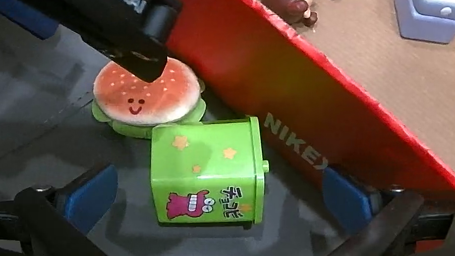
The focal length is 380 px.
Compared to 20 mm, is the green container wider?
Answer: Yes.
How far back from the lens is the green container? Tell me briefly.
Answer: Roughly 164 mm from the viewpoint.
